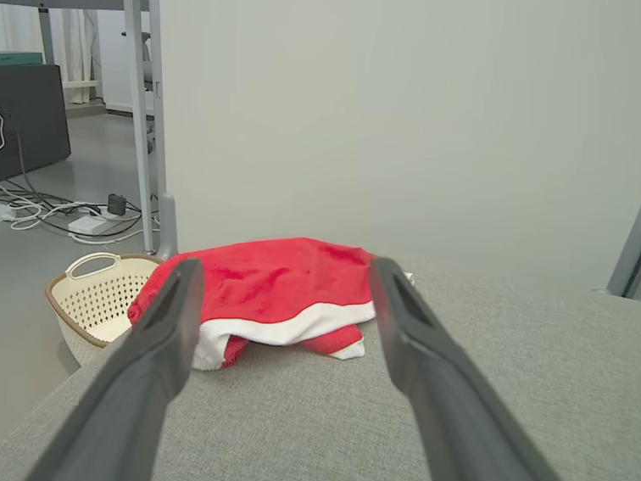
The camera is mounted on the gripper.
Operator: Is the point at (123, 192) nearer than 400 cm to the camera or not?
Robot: yes
